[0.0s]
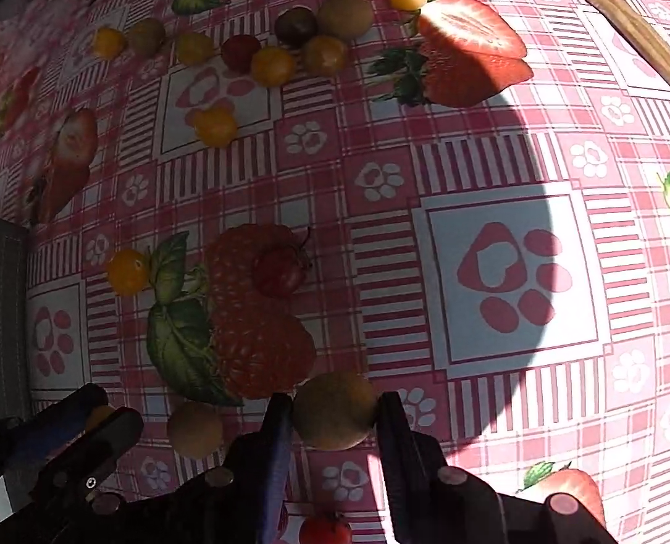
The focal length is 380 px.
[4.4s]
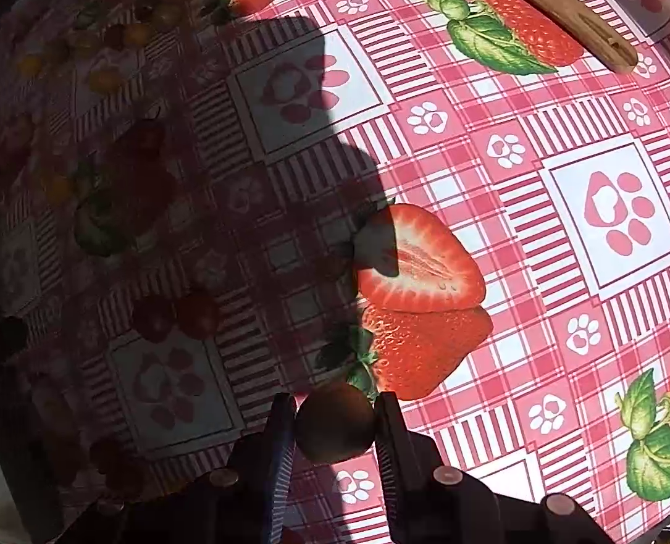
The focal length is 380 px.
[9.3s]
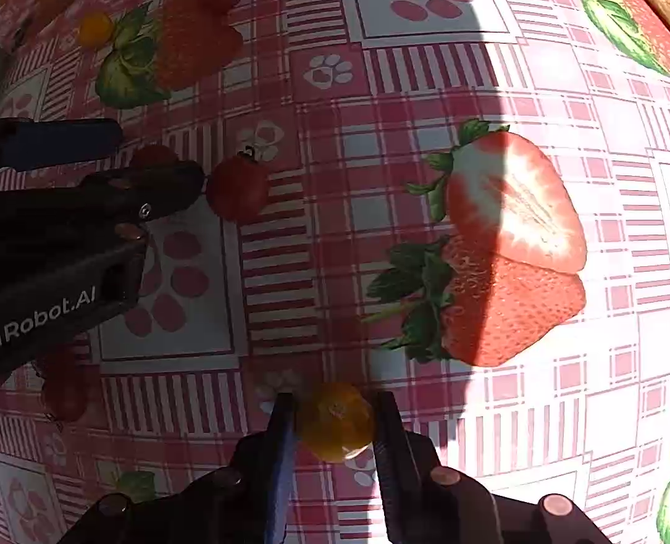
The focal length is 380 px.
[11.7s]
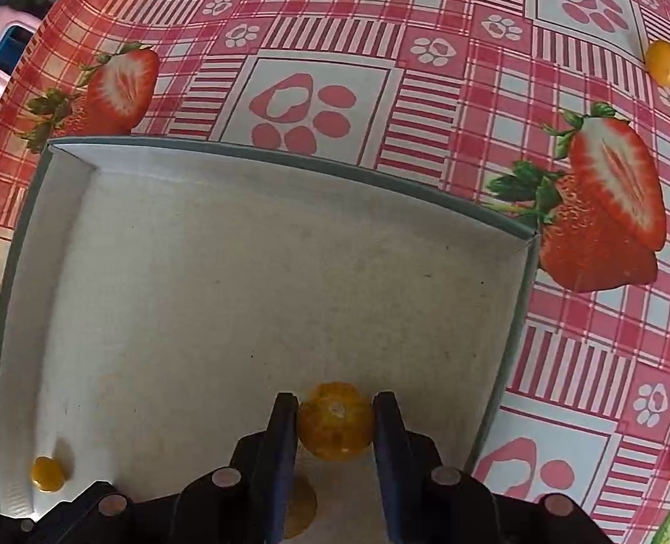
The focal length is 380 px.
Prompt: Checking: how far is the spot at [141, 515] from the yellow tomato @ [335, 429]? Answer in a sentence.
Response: They're about 0.059 meters apart.

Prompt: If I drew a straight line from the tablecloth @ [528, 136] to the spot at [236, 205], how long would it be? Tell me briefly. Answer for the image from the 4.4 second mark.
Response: 0.166 meters

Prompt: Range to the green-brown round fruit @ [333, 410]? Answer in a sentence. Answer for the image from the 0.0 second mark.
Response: The green-brown round fruit @ [333, 410] sits about 0.105 meters away.

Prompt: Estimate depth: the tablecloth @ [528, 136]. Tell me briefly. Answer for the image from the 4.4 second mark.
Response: Estimated at 0.179 meters.

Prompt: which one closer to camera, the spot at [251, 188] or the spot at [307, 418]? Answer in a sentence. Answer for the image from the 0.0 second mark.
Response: The spot at [307, 418] is closer.

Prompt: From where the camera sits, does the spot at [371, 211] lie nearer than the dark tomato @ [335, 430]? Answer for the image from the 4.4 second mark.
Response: No.

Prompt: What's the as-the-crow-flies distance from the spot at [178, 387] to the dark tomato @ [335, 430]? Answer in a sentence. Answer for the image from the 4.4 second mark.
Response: I get 0.130 meters.

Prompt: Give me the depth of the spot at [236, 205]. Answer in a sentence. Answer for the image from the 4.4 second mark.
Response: It's about 0.204 meters away.

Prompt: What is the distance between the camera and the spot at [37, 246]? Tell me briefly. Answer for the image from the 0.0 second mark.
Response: 0.196 meters from the camera.

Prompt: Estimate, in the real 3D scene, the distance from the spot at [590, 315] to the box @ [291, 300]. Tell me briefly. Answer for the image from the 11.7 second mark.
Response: Best guess: 0.111 meters.

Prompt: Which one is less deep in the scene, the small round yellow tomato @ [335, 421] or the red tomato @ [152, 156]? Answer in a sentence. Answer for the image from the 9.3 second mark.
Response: The closer one is the small round yellow tomato.

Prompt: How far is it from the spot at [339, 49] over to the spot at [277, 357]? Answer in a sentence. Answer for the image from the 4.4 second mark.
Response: It comes to 0.185 meters.

